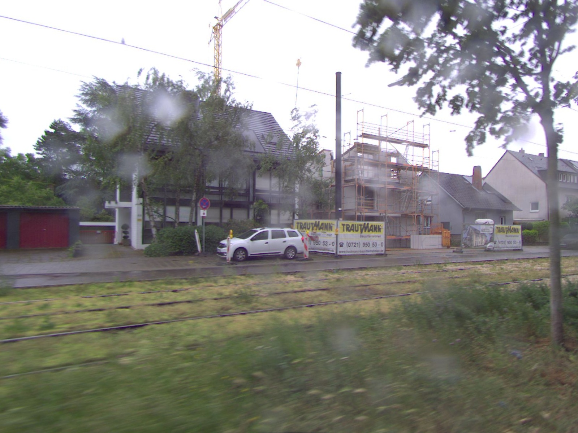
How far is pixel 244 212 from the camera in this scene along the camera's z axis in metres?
25.7

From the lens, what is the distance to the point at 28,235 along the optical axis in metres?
21.6

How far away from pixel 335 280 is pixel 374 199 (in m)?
22.6

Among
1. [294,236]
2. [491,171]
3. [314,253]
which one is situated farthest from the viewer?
[491,171]

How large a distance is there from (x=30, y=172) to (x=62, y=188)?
8112 mm

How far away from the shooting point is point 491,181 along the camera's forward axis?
50.0 m

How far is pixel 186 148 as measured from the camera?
59.9 feet

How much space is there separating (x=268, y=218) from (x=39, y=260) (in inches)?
569

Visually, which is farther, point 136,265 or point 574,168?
point 574,168

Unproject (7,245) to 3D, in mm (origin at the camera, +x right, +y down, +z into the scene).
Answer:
(-16170, 1626, 20825)

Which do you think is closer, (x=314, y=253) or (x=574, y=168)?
(x=314, y=253)

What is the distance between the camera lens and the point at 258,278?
10.4 m

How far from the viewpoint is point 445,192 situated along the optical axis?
3818 cm

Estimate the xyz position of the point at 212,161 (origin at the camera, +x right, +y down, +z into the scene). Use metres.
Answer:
(-3.68, -2.53, 17.23)

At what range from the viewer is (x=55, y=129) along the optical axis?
49.4 metres

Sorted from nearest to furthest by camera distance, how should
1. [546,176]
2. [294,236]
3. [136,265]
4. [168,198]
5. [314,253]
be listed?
[136,265] < [294,236] < [314,253] < [168,198] < [546,176]

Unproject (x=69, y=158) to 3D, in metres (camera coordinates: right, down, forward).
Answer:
(-26.87, -6.89, 44.38)

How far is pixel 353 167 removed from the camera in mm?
28490

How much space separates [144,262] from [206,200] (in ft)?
15.3

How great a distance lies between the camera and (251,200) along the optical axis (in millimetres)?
25197

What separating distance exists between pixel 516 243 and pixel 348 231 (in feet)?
53.8

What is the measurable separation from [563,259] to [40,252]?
87.3ft

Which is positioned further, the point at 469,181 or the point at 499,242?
the point at 469,181
